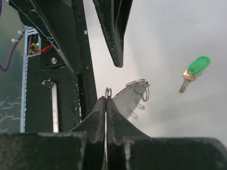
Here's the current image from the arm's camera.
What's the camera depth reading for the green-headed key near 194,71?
approximately 332 millimeters
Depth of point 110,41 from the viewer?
approximately 132 millimeters
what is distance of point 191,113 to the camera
approximately 306 millimeters
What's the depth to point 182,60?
approximately 348 millimeters
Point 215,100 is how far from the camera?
approximately 310 millimeters
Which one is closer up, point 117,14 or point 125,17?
point 117,14
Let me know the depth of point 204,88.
approximately 321 millimeters
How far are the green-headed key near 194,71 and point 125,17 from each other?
approximately 235 millimeters
